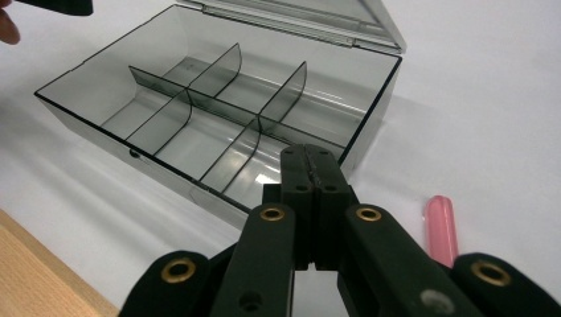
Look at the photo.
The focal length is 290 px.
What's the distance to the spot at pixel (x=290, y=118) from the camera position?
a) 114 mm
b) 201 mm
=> b
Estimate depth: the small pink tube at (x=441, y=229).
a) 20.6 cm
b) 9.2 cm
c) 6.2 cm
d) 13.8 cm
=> d
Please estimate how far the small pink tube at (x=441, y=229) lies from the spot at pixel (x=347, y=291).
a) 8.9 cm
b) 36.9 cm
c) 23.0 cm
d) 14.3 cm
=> a
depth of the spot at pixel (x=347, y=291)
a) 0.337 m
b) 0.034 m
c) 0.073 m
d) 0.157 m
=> c
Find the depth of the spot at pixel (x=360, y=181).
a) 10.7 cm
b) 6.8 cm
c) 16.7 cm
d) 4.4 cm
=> c
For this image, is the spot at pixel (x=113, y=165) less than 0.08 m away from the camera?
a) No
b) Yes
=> a
